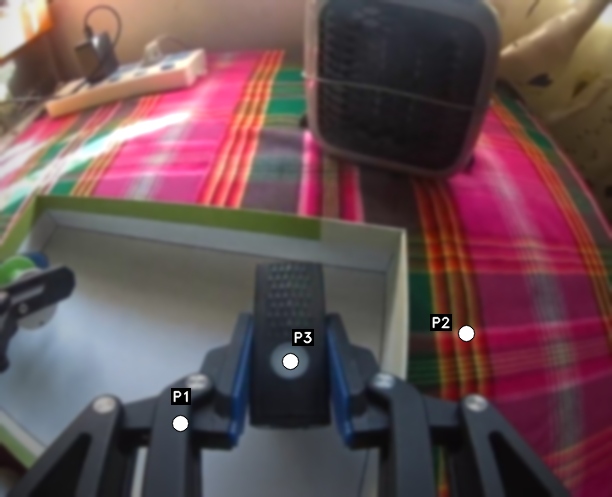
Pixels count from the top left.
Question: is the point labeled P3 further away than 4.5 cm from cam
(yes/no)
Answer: Yes

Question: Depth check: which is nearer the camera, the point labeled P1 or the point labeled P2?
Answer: The point labeled P1

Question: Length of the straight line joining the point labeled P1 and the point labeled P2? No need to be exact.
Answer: 14 cm

